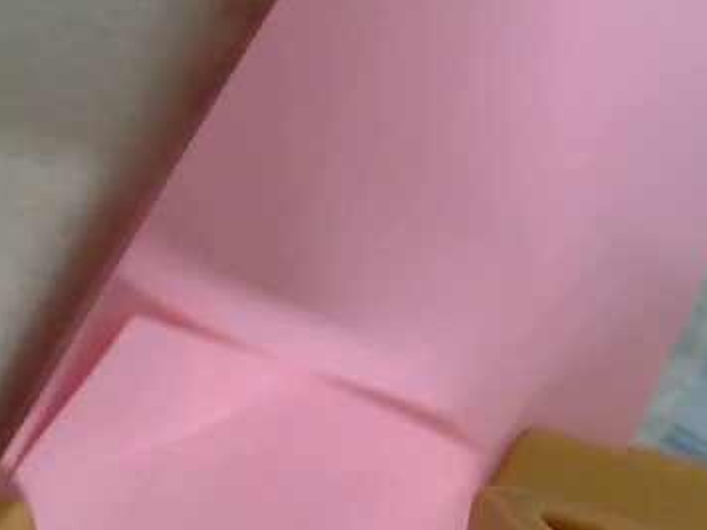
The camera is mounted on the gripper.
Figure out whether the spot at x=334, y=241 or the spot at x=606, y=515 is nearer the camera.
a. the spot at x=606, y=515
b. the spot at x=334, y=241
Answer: a. the spot at x=606, y=515
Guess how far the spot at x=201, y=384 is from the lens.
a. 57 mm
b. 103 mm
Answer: b. 103 mm
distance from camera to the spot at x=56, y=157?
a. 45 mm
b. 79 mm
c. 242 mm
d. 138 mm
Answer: b. 79 mm
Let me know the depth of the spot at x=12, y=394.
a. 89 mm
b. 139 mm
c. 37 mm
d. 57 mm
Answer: a. 89 mm
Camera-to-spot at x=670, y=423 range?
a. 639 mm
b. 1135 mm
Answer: a. 639 mm
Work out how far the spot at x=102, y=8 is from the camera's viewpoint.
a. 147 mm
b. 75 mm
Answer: b. 75 mm
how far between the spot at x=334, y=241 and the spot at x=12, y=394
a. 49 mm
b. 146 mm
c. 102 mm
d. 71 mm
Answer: a. 49 mm
